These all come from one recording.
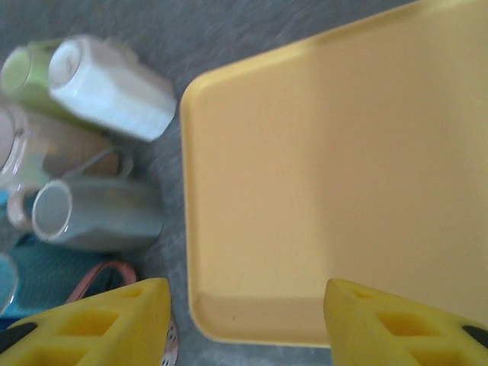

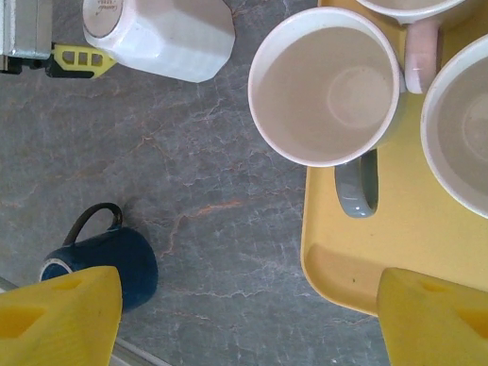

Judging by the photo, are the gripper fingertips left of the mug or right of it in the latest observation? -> right
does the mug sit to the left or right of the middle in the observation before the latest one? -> left
